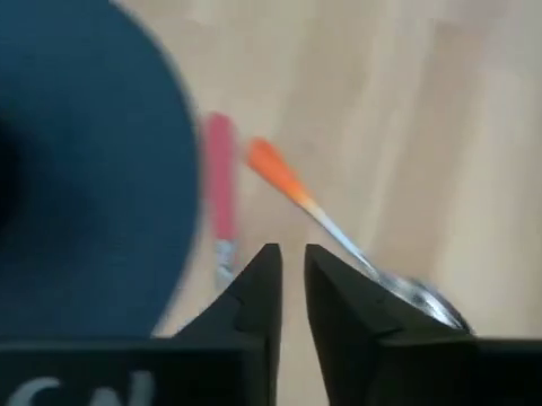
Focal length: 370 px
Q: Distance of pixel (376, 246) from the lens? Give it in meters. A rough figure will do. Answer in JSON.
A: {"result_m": 0.31}
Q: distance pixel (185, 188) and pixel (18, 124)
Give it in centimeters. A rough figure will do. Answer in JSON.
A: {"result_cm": 15}
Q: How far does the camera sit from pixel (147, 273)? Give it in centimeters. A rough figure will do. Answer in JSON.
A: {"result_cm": 28}
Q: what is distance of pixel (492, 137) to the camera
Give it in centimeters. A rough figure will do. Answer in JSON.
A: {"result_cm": 34}
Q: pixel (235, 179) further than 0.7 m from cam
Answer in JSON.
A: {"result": false}
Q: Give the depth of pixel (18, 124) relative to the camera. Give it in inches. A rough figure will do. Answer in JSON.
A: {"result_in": 11}
